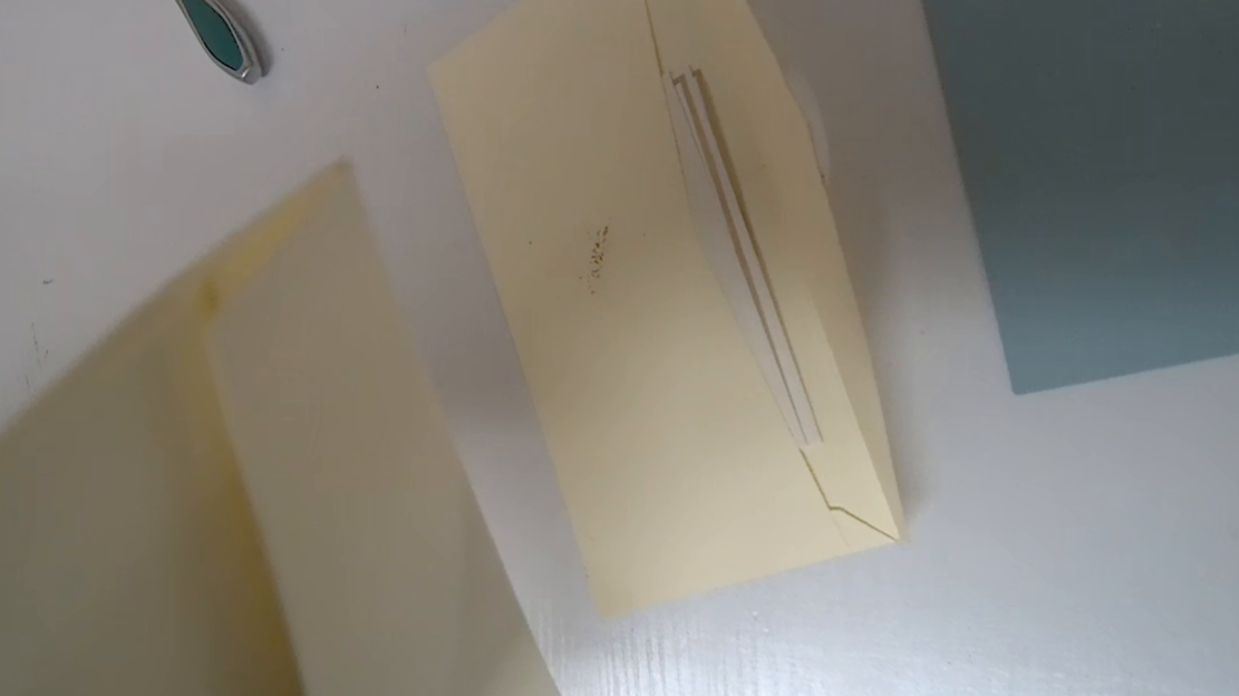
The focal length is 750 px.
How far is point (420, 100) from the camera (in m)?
0.315
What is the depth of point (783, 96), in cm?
24.9
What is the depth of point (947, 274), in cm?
22.9
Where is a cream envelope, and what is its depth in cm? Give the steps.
Pixel: (620, 112)
Edges: (501, 296), (825, 194)
Size in pixels = √((825 − 501)² + (296 − 194)²) = 340 px
Physical size ≈ 12.2 cm
Depth = focal length × physical size / size in pixels = 750 × 12.2 / 340 = 26.9 cm
